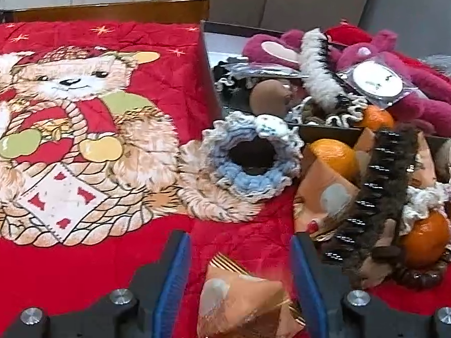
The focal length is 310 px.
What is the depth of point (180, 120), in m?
0.250
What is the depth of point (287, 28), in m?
1.246
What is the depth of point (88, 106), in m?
0.242
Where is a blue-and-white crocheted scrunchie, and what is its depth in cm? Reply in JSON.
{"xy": [240, 127], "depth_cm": 18.7}
